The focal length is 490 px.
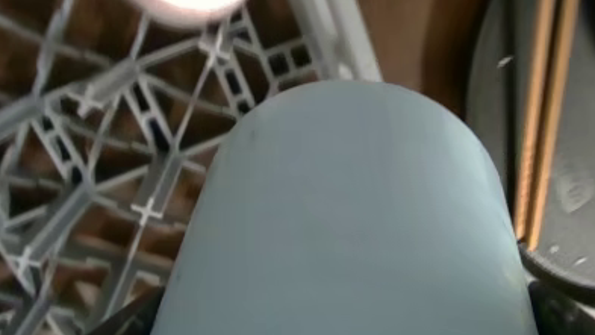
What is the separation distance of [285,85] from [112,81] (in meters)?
0.09

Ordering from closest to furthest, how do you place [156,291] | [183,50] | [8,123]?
[156,291] < [8,123] < [183,50]

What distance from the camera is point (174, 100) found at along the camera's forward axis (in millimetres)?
286

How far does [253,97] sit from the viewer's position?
28.2 cm

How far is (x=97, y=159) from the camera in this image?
0.964 ft

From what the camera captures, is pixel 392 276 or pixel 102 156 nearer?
pixel 392 276

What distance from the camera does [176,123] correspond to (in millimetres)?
291

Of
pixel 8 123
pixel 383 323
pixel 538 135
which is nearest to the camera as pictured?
pixel 383 323

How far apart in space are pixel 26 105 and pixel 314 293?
242 millimetres

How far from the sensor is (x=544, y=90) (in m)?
0.31

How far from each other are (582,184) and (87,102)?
330mm

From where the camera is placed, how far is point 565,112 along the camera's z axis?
318 mm

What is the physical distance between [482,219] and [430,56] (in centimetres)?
23.2

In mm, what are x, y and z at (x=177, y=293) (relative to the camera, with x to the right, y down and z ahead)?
(-19, 20, 82)

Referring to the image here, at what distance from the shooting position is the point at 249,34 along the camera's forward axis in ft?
0.90

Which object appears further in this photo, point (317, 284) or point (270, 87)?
point (270, 87)

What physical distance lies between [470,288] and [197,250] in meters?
0.04

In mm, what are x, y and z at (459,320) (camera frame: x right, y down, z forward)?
(24, 22, 71)

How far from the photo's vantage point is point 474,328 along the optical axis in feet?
0.23

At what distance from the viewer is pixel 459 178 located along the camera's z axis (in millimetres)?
92

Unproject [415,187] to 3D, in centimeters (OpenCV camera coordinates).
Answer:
(2.1, 0.3, 8.5)

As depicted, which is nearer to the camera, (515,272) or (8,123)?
(515,272)
